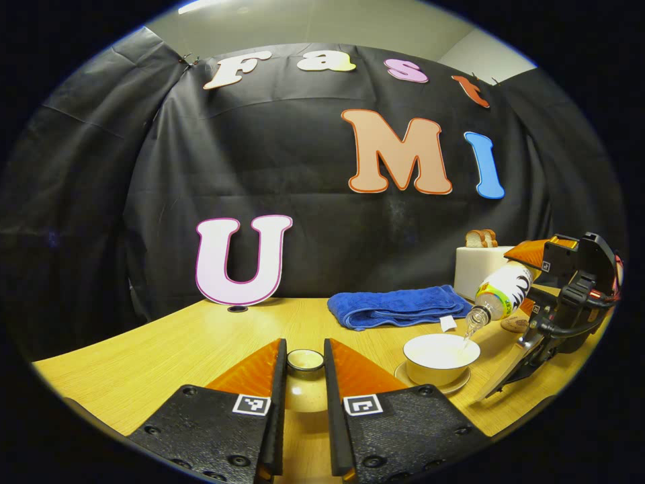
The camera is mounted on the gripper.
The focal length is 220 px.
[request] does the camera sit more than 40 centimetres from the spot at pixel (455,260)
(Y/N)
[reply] Y
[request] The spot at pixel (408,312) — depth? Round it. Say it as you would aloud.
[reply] thirty-nine centimetres
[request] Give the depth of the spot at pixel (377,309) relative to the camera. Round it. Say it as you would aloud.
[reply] forty centimetres
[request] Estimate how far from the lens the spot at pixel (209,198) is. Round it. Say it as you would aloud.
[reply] fifty-six centimetres
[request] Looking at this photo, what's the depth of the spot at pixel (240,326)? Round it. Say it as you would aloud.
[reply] thirty-six centimetres
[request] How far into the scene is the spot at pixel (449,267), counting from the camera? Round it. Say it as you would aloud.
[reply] sixty centimetres
